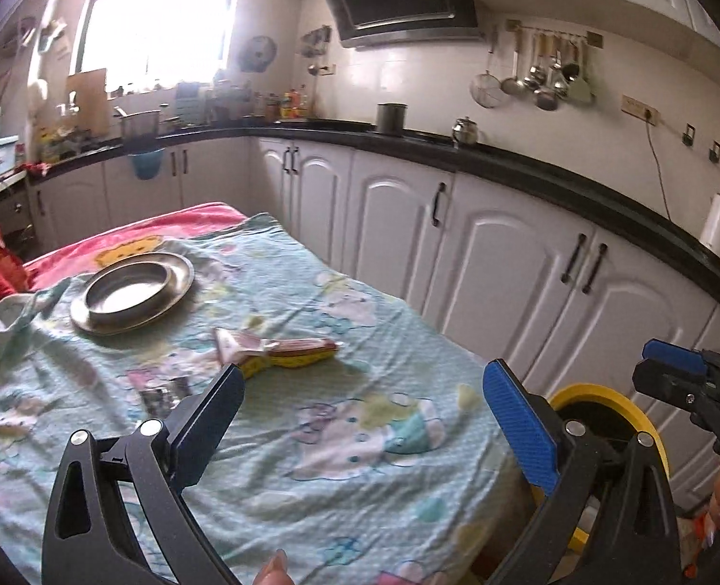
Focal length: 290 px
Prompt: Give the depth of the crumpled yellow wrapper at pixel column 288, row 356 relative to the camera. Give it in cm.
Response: 26.1

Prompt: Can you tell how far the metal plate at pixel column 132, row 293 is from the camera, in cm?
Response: 31.8

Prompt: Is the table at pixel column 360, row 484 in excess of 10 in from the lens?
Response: no

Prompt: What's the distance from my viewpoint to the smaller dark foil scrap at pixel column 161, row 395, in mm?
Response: 195

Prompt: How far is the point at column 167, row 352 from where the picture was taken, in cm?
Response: 25.6

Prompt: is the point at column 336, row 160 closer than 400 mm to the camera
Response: no

